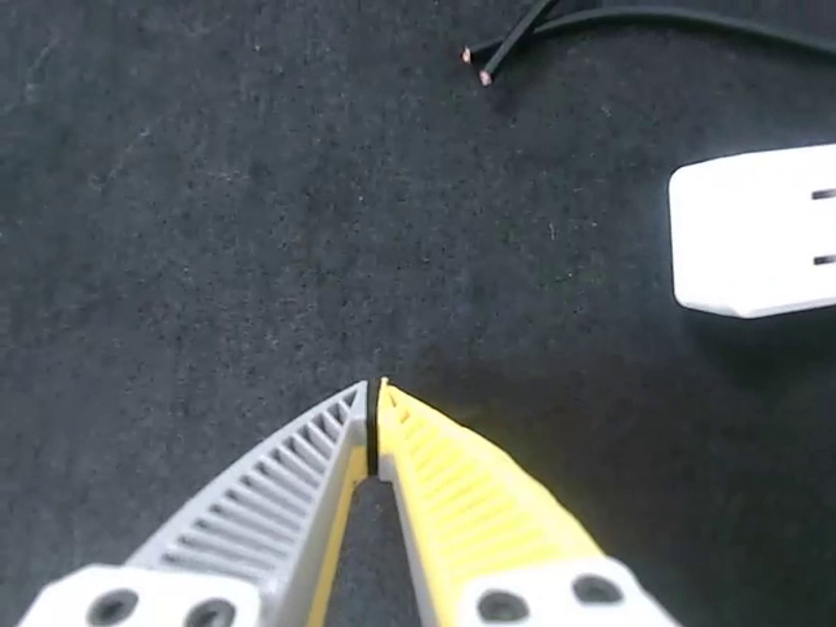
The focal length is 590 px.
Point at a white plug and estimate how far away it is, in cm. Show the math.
Location: (753, 216)
Endpoints: (751, 153), (759, 316)
Size in pixels = sqrt((759 - 751)^2 + (316 - 153)^2) = 163 px
Real size ≈ 3.1 cm
Distance = focal length * real size / size in pixels = 590 * 3.1 / 163 = 11.2 cm
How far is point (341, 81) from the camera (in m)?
0.148
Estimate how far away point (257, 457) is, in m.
0.100
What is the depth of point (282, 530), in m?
0.085
